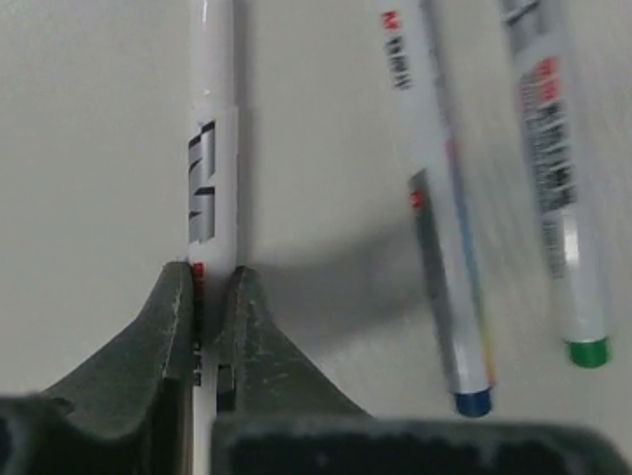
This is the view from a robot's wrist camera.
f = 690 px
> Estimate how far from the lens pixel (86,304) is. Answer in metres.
0.149
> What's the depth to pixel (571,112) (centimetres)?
14.2
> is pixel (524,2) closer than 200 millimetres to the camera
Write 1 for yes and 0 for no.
1
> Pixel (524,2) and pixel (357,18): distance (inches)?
1.3
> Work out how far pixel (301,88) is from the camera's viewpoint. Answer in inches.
5.4
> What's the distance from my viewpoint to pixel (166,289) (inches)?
4.9
